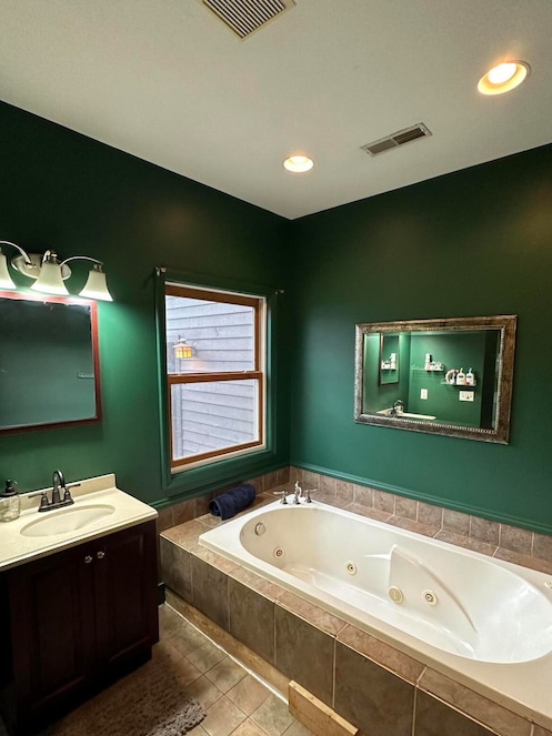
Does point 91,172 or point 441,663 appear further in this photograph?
point 91,172

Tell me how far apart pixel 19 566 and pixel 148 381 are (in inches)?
45.2

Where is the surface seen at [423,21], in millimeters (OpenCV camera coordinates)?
(497, -1148, 1317)

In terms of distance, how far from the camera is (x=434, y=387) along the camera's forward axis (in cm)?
248

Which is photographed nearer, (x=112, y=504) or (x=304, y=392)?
(x=112, y=504)

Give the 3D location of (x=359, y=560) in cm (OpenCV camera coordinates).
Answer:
(57, 132, 240)

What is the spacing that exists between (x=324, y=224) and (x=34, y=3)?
2059 mm

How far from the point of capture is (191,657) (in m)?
1.87

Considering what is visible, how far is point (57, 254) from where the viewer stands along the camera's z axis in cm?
195

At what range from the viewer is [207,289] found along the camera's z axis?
104 inches

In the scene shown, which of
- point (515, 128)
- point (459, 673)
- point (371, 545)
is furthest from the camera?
point (371, 545)

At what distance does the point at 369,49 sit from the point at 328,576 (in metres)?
2.86

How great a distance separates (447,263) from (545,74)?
994 millimetres

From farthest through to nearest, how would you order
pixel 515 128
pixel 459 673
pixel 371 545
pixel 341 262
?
1. pixel 341 262
2. pixel 371 545
3. pixel 515 128
4. pixel 459 673

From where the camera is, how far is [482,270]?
2230 mm

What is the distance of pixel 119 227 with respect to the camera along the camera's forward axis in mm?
2193

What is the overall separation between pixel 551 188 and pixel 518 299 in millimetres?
577

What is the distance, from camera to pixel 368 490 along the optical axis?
8.88 ft

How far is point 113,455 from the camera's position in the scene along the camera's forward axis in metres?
2.16

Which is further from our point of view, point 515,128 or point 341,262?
point 341,262

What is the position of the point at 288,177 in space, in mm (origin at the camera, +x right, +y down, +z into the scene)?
(83, -1196, 2452)

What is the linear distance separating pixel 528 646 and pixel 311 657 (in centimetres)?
96

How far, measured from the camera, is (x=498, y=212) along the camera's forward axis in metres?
2.17
